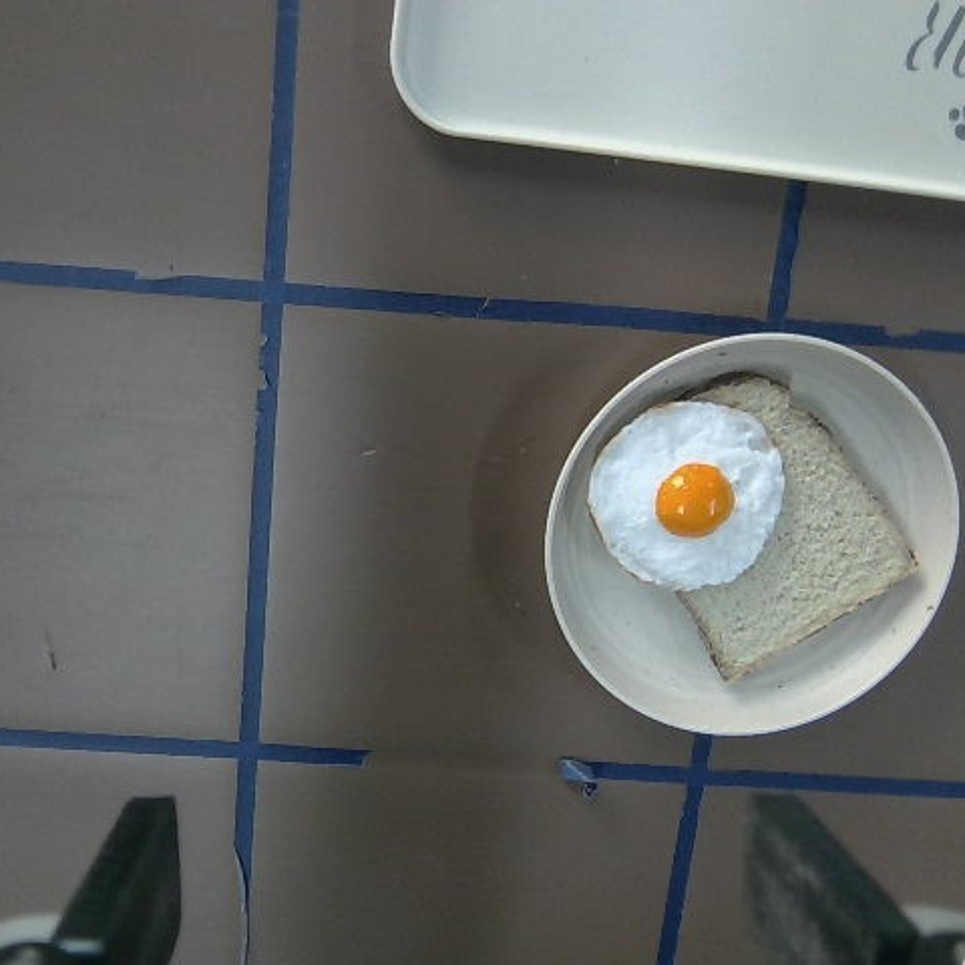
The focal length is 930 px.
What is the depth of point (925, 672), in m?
0.492
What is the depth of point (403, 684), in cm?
48.8
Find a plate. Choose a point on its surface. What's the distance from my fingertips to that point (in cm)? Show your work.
Where the fingertips would meet: pixel (453, 819), depth ≈ 16.0 cm
Plate: pixel (632, 634), depth ≈ 47.5 cm
Ahead = object depth − fingertip depth = 47.5 − 16.0 = 31.5 cm
Right of the fingertips ≈ 11.4 cm
Down from the fingertips ≈ 2.0 cm
Distance = √(ahead² + right² + down²) = √(31.5² + 11.4² + 2.0²) = 33.6 cm
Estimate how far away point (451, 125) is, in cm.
42.3
